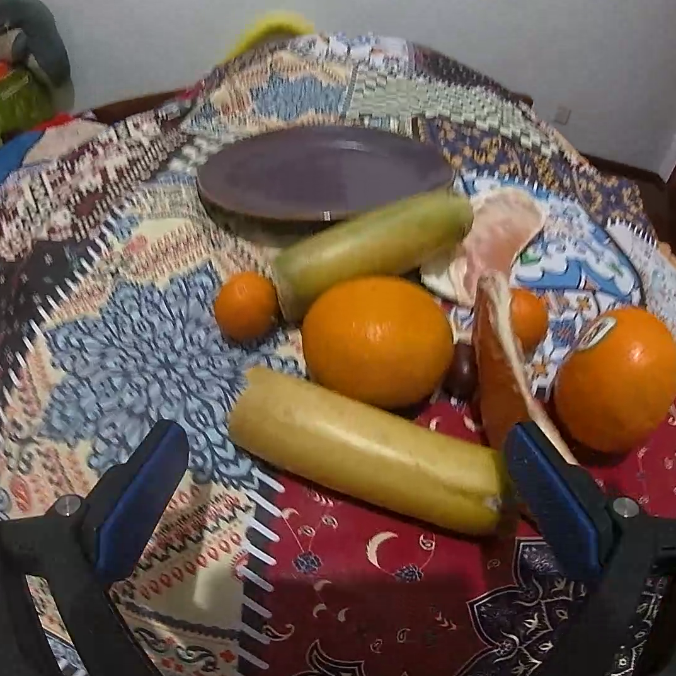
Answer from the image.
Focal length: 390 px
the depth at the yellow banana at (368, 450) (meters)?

0.120 meters

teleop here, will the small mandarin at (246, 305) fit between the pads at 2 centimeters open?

No

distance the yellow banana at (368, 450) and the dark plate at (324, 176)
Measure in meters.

0.216 meters

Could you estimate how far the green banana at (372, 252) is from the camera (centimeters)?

18.6 centimeters

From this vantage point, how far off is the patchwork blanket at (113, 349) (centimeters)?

16.3 centimeters

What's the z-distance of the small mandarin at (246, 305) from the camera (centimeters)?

17.1 centimeters

